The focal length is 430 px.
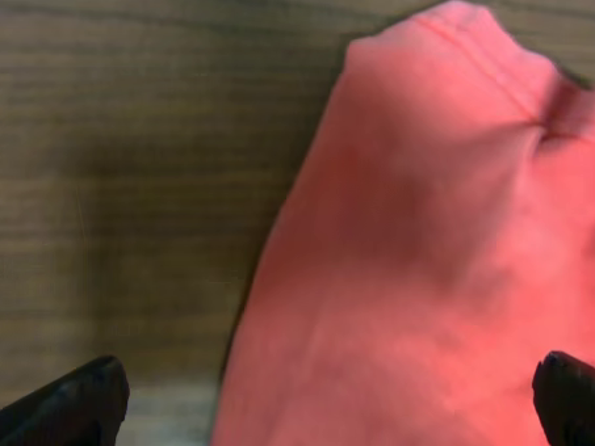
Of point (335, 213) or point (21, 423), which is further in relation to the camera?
point (335, 213)

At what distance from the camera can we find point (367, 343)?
15.2 centimetres

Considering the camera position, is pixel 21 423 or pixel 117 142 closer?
pixel 21 423

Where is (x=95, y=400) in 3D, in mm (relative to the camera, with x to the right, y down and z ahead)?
(-40, 35, 86)

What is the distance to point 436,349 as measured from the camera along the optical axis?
15.3 centimetres

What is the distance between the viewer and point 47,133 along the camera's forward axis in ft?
0.504

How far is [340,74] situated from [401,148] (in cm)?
3.6

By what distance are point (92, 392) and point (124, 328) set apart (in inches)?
2.51

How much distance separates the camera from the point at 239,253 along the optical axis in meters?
0.152

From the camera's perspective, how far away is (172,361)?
14.7 cm

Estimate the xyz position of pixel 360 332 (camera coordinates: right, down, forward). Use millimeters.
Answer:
(23, 40, 152)

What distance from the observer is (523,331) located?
0.158m

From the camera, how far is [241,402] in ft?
0.483

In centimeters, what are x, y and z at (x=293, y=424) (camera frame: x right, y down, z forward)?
(-0.1, 7.0, 14.8)

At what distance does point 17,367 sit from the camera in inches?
5.68

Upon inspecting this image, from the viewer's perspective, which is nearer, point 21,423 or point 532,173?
point 21,423

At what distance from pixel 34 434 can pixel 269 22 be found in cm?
14.5

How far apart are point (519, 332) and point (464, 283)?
0.098ft

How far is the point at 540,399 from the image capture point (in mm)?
90

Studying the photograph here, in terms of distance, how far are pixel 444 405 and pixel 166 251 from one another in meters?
0.115

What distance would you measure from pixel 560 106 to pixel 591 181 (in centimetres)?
3.4
